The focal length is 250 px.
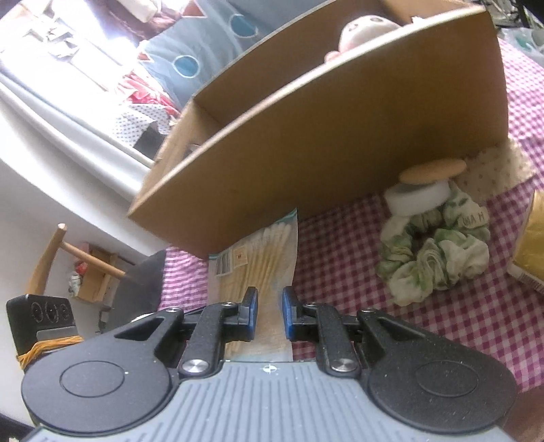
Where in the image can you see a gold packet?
(534, 245)

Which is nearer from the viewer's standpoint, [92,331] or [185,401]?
[185,401]

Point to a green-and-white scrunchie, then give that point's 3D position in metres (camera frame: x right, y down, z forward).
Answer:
(435, 257), at (0.096, 0.015, 0.126)

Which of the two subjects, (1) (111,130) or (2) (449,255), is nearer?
(2) (449,255)

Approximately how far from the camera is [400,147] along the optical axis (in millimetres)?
163

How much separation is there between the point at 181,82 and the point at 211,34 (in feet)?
1.566

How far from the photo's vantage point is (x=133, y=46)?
1.007m

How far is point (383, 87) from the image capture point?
12.6 cm

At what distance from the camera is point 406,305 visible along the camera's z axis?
0.447 feet

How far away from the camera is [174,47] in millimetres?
1394

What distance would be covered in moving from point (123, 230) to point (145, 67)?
1.382m

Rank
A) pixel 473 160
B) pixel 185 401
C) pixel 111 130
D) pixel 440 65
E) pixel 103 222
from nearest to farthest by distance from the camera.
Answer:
pixel 185 401
pixel 440 65
pixel 473 160
pixel 103 222
pixel 111 130

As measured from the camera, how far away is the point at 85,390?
4.0 cm

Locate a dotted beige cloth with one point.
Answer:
(496, 170)

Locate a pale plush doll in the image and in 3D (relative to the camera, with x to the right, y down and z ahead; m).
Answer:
[363, 27], at (0.112, -0.247, 0.216)

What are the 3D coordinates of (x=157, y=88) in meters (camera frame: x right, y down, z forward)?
(-0.949, -1.208, 1.736)

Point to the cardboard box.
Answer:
(339, 136)

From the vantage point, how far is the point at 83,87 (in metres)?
1.579

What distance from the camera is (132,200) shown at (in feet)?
3.524

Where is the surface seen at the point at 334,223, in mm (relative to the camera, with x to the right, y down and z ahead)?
(56, -8, 220)

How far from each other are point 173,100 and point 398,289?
219.0 cm

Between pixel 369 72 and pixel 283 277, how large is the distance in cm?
13.9
